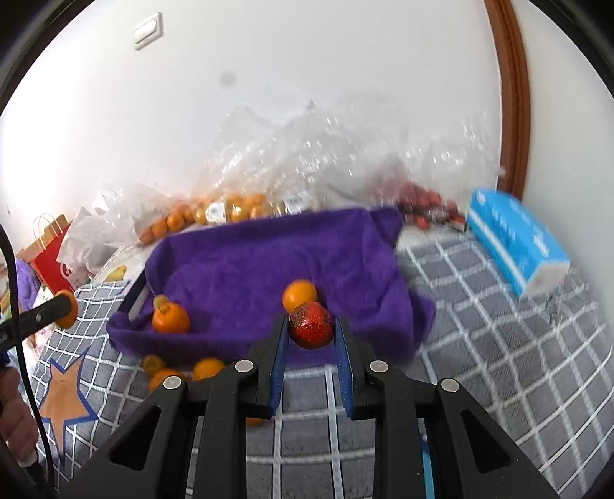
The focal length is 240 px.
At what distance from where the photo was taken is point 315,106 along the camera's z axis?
382 mm

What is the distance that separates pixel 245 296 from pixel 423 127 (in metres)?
0.452

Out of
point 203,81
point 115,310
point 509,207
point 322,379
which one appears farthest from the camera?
point 203,81

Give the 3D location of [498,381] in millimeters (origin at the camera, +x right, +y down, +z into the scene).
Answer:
(151, 97, 127)

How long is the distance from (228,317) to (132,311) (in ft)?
0.481

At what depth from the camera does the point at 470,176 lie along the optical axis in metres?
0.347

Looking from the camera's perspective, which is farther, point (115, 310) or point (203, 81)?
point (203, 81)

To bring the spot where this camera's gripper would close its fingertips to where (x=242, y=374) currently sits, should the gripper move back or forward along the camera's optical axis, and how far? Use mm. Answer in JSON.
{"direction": "back", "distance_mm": 57}

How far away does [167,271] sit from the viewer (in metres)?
0.313

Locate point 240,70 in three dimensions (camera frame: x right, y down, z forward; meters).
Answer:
(-0.137, -0.371, 0.335)

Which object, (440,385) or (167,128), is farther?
(167,128)

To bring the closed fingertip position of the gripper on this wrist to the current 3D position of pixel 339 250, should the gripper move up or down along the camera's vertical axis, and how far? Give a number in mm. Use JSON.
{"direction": "up", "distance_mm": 50}

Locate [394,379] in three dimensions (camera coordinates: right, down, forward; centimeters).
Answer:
(2.9, 4.1, 7.1)

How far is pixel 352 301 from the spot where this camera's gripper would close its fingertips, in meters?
0.111

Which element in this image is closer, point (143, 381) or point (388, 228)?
point (143, 381)

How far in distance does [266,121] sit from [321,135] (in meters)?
0.106

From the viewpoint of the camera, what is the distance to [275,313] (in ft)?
0.775

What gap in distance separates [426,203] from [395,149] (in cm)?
11.1

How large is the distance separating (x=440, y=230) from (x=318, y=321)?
0.286 metres

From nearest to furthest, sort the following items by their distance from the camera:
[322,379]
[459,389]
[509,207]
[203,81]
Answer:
[459,389], [322,379], [509,207], [203,81]

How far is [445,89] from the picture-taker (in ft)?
1.073

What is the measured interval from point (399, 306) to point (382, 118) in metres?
0.212

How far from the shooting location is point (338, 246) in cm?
30.3

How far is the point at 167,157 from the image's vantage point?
44.0 cm

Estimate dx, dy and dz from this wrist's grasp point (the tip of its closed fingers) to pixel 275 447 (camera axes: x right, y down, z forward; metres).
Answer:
(-0.027, 0.100, 0.003)

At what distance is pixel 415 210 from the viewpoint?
32.9 cm

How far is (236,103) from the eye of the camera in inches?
14.84
